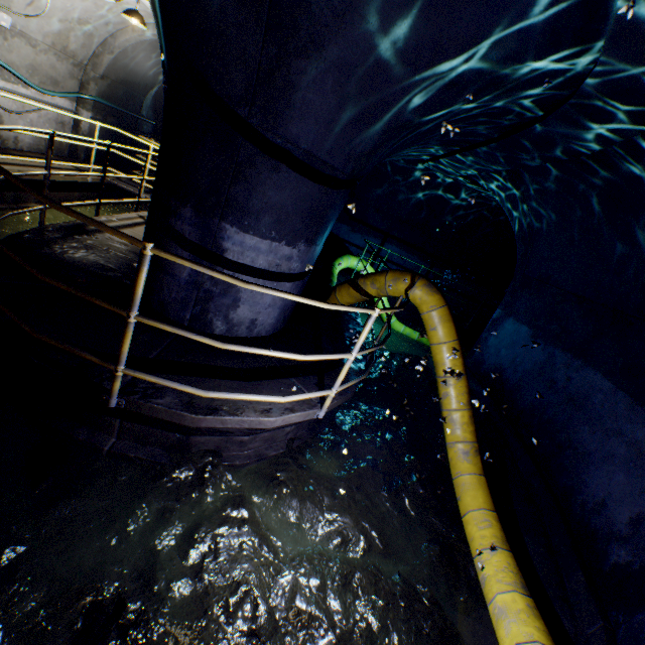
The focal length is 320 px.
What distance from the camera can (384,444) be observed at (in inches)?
171

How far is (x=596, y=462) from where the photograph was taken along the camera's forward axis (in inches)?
161

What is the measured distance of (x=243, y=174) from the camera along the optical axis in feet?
10.2

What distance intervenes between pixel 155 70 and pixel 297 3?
10524 mm

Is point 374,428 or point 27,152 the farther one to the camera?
point 27,152

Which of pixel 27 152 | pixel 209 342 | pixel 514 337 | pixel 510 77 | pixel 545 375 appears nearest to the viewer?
pixel 209 342

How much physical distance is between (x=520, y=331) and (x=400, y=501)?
15.8ft

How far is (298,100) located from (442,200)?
29.3ft

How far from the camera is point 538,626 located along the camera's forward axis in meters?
2.52

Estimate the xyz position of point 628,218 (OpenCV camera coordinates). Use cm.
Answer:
(425, -145, 448)

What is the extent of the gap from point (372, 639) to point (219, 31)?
15.9 ft

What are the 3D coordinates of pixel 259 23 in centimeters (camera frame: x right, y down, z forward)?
(-47, -225, 243)

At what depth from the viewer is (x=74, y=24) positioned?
6.92 m

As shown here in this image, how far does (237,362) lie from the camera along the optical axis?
3.54 m

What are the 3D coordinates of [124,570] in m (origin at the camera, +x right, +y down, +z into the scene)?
(-1.38, 1.73, 2.24)

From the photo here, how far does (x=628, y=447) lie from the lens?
12.3 feet

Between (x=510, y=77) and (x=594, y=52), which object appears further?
(x=510, y=77)

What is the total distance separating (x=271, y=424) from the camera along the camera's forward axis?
3.01 m

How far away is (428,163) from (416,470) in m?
7.71

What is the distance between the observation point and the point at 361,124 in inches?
123

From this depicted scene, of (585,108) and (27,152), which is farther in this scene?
(27,152)

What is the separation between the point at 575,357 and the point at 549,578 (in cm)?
336

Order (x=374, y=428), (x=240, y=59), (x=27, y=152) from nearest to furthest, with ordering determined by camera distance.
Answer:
(x=240, y=59)
(x=374, y=428)
(x=27, y=152)
